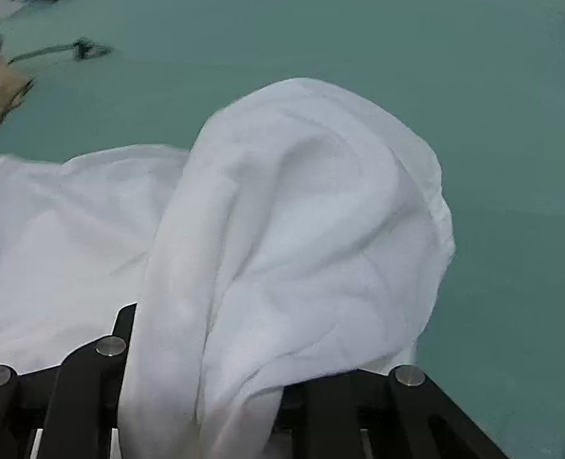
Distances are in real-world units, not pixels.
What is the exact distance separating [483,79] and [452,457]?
42.1 cm

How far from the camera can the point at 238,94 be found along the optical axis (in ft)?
1.111

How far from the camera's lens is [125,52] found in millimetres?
386

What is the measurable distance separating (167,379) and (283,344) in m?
0.026

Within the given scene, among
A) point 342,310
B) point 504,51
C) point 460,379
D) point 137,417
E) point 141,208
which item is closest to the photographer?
point 137,417

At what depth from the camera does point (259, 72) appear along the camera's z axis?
1.174ft

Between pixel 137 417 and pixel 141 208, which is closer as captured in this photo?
pixel 137 417

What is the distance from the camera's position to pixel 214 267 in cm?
8.8

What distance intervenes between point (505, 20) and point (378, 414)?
62.4cm

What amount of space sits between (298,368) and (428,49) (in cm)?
43.1

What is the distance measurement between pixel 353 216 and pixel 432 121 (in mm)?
274

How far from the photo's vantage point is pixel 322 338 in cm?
8.3

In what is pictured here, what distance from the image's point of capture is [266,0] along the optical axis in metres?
0.452

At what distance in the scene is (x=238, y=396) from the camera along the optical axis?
72 millimetres

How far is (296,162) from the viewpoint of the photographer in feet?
0.349

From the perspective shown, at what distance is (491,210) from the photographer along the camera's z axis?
0.273 m

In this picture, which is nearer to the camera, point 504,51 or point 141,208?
point 141,208

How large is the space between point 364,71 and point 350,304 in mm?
333

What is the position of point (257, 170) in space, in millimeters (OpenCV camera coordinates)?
(-7, -16, 99)

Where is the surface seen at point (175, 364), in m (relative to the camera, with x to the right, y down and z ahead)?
(-0.021, 0.030, 0.075)

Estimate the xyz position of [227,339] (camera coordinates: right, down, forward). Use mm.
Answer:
(-11, 24, 80)

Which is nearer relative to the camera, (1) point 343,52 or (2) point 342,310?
(2) point 342,310

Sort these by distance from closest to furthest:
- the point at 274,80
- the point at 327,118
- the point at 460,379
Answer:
1. the point at 327,118
2. the point at 460,379
3. the point at 274,80
